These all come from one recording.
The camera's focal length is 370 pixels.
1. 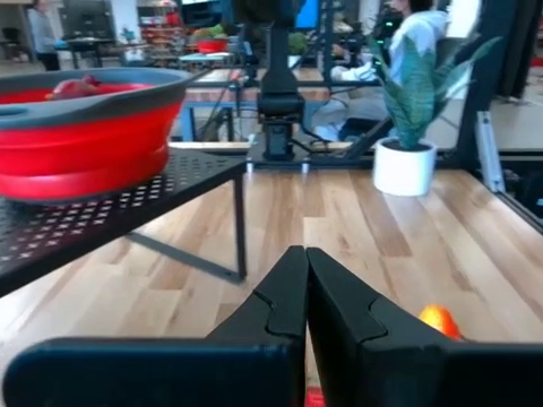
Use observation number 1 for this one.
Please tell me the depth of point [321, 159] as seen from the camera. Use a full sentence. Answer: Looking through the camera, point [321, 159] is about 72.5 cm away.
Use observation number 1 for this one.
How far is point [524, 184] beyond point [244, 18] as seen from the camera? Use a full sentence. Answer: The camera's distance to point [524, 184] is greater than its distance to point [244, 18] by 33.4 cm.
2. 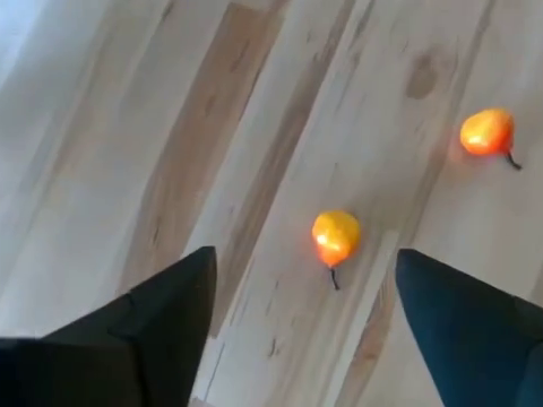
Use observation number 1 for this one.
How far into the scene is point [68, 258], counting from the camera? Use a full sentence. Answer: The depth of point [68, 258] is 22.3 cm.
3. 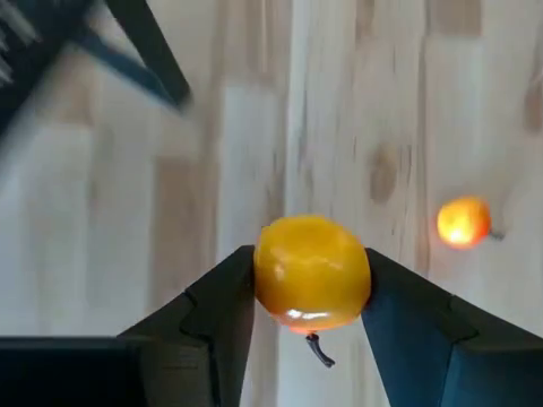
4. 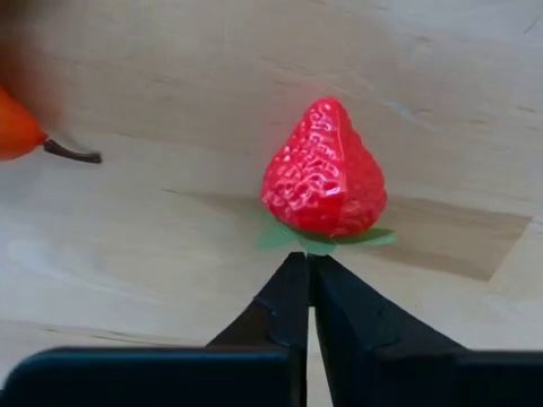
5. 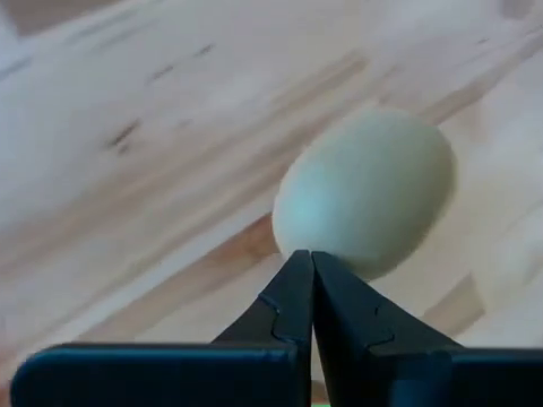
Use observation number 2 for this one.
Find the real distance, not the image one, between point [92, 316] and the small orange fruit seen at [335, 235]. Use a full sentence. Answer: The estimated distance from the small orange fruit seen at [335, 235] to point [92, 316] is 17.5 cm.
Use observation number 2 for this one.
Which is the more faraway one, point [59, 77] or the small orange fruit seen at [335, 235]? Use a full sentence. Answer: Seen from the camera, of point [59, 77] and the small orange fruit seen at [335, 235] the further one is point [59, 77].
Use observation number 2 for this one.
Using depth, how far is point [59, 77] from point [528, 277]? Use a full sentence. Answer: Taking depth into account, point [59, 77] and point [528, 277] are 36.1 cm apart.
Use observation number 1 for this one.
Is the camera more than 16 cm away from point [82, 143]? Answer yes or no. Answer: Yes
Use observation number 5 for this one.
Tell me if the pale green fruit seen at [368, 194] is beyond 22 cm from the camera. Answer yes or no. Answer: No
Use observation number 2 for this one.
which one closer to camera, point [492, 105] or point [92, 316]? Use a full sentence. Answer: Between point [492, 105] and point [92, 316], the one closer to the camera is point [92, 316].
